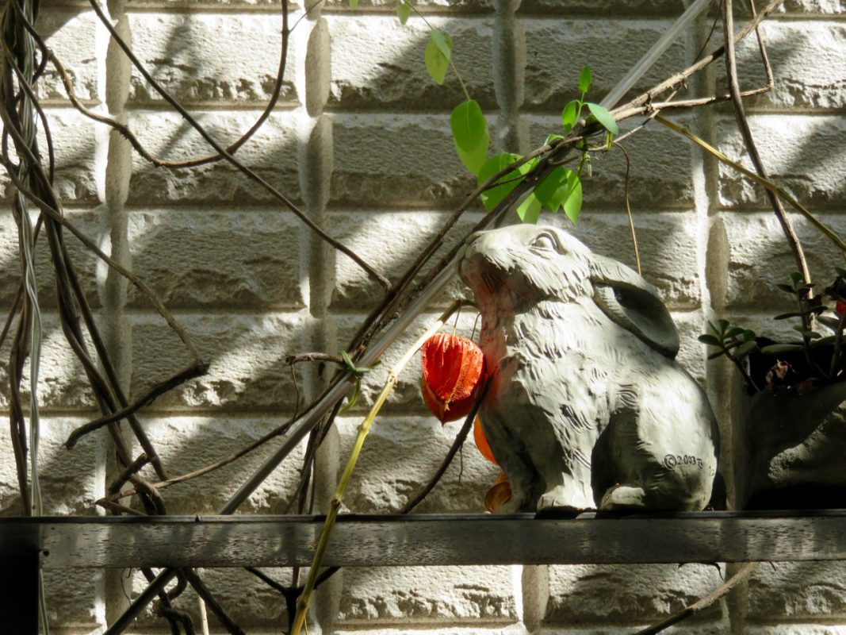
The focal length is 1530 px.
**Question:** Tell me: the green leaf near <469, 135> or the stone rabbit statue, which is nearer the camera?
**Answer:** the stone rabbit statue

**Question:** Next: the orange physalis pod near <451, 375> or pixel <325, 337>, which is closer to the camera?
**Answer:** the orange physalis pod near <451, 375>

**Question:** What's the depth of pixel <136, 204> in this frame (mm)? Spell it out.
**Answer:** one thousand three hundred forty millimetres

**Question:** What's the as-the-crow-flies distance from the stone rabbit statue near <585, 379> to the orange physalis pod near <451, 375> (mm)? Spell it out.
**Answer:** eighty-three millimetres

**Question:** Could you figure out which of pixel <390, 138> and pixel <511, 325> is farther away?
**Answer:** pixel <390, 138>

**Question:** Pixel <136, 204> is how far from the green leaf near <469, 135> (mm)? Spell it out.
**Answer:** three hundred eighty-three millimetres

